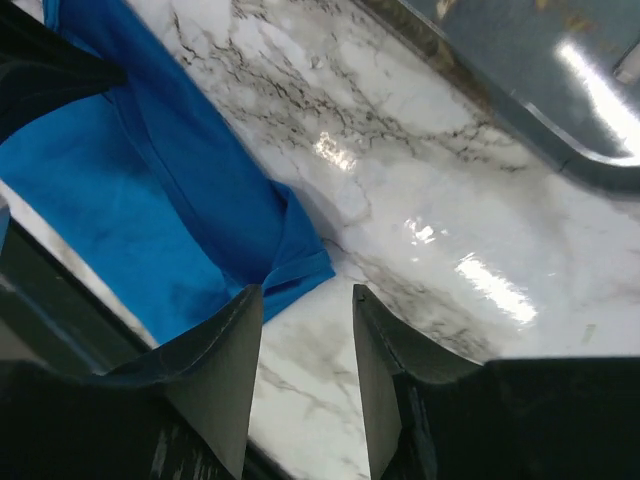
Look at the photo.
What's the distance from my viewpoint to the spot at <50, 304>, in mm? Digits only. 380
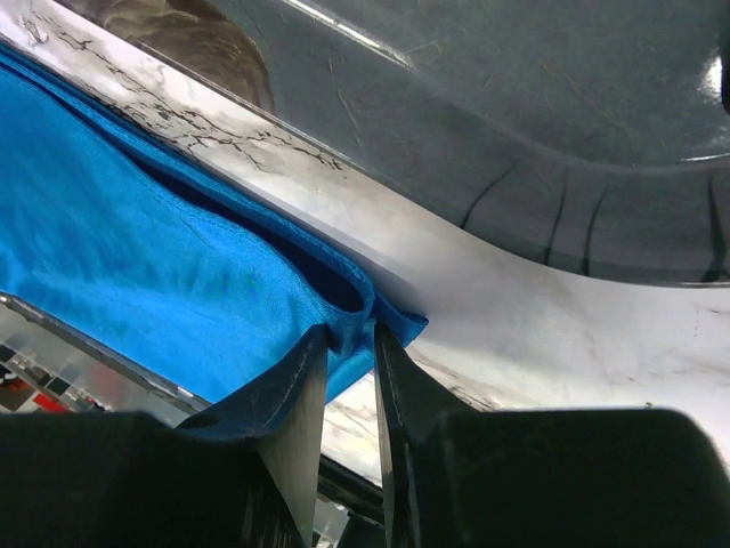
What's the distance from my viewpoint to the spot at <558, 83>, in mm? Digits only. 69
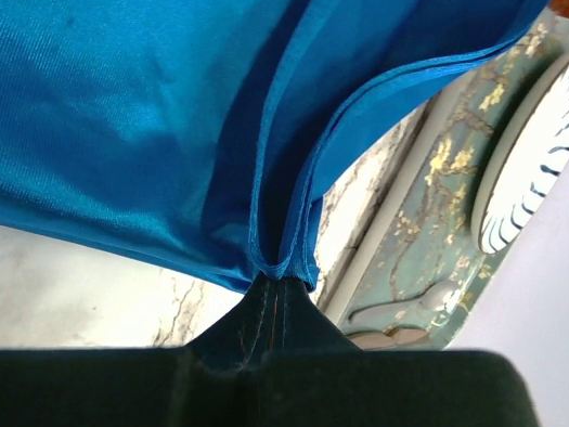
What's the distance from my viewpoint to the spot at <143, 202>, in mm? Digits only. 152
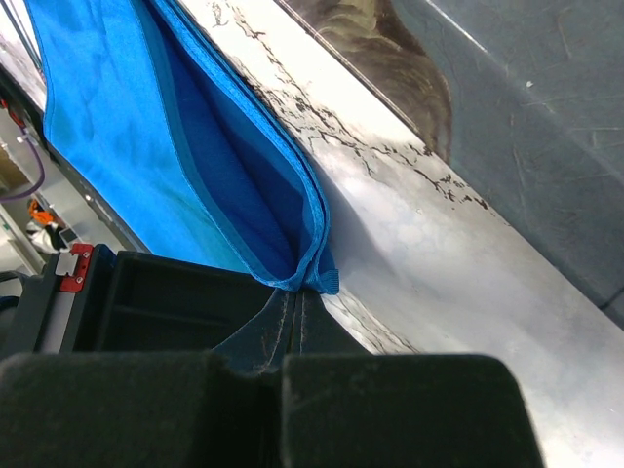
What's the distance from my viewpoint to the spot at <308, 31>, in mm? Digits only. 76
